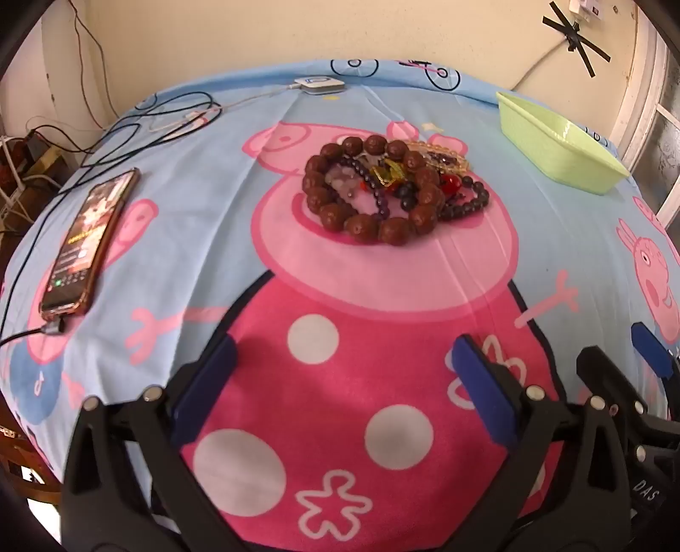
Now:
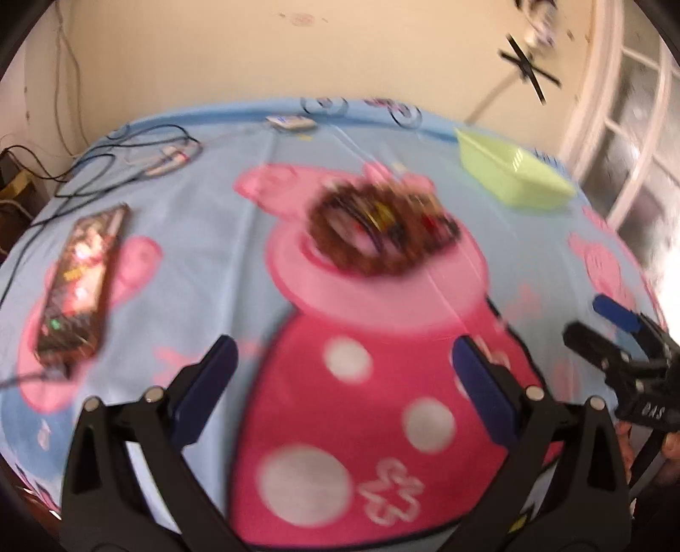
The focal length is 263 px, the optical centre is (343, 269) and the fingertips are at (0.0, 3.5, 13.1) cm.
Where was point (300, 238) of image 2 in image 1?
[294, 197]
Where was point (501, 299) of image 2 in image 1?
[530, 284]
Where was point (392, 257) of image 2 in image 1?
[392, 220]
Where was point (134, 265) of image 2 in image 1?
[131, 225]
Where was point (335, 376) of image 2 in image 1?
[294, 355]
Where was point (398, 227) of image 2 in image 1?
[411, 188]
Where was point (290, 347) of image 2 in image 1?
[253, 316]
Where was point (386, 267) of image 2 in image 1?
[383, 231]
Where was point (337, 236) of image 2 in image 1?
[335, 195]
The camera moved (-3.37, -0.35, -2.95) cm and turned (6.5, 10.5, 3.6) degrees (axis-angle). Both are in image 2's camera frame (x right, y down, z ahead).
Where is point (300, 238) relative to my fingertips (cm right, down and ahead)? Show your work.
Same point in image 1: (294, 197)
Lens distortion: small
Corrected for the turn = (294, 197) rotated by (-6.5, -10.5, -3.6) degrees = (240, 230)
Parallax in x = 240 - 300 = -60 px
Pixels from centre = 240 - 343 = -103 px
Depth = (focal length * move right - pixels from centre * move ahead) / parallax = (263 * (-3.37) - (-103) * (-2.95)) / (-60) = (-886.31 - 303.85) / (-60) = -1190.16 / (-60) = 19.8 cm
Right of the camera = (x - centre x) * depth / focal length = (300 - 343) * 19.8 / 263 = -3.2 cm
Down from the camera = (y - centre y) * depth / focal length = (238 - 269) * 19.8 / 263 = -2.3 cm
From the fingertips = (right, down, depth) - fingertips = (-3.2, -2.3, 19.8) - (0.0, 3.5, 13.1) = (-3.2, -5.8, 6.7) cm
Is that point where the fingertips would close? no
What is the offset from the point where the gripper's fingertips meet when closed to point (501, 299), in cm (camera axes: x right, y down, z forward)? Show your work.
Same point in image 1: (530, 284)
Lens distortion: too large to triangulate
Depth by eye ≈ 17.7 cm
Right of the camera ≈ 12.3 cm
Down from the camera ≈ 2.4 cm
From the fingertips = (right, down, depth) - fingertips = (12.3, 2.4, 17.7) - (0.0, 3.5, 13.1) = (12.3, -1.1, 4.6) cm
Is that point where the fingertips would close? no
